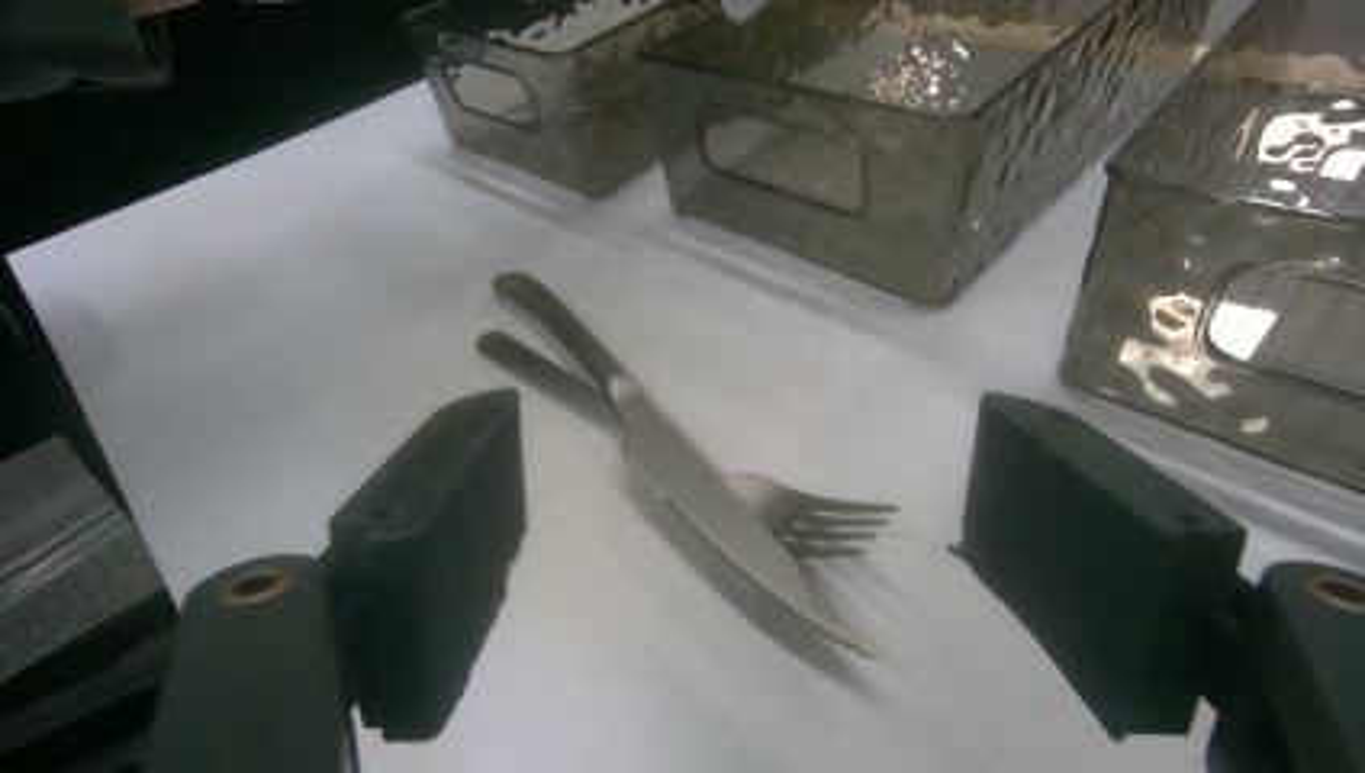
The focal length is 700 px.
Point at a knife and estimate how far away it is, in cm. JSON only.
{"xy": [671, 465], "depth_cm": 22.6}
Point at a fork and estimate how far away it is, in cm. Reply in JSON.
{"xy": [812, 523], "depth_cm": 20.8}
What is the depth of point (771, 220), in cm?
30.1
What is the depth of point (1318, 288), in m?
0.165
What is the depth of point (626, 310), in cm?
29.7
